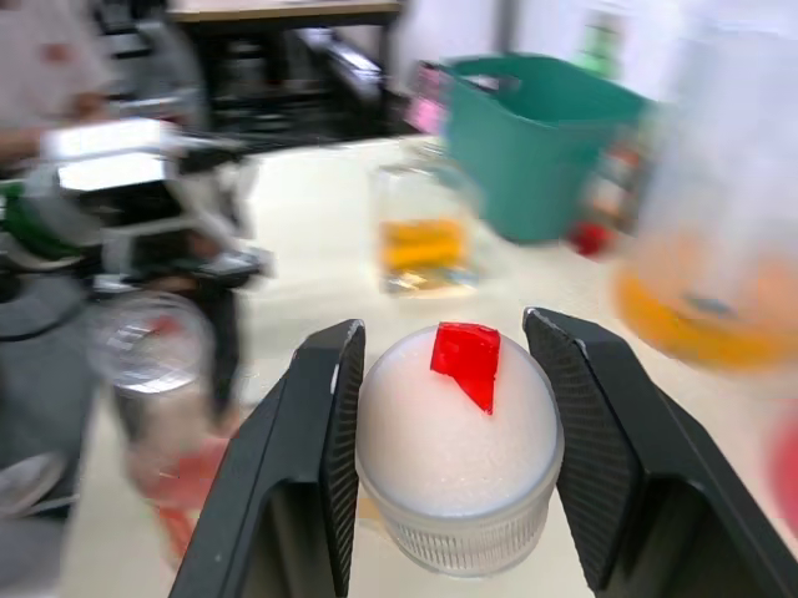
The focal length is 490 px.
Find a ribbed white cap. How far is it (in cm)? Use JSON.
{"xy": [456, 442], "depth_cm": 7.7}
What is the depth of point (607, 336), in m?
0.08
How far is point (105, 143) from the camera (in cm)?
20.5
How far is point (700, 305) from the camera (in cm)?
41.0
